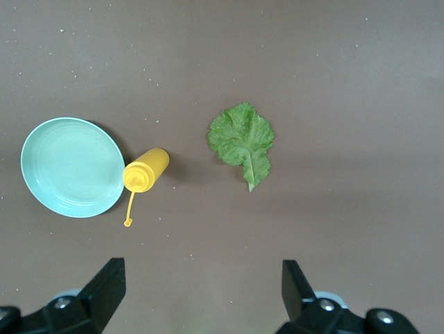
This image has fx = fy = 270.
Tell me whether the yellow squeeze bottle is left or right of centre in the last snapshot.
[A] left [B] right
A
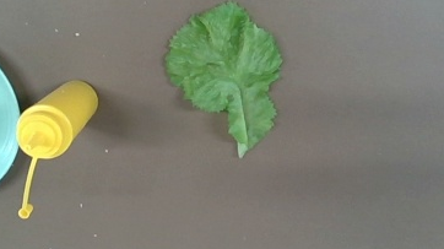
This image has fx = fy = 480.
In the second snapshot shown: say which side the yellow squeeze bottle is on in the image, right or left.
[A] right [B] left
B
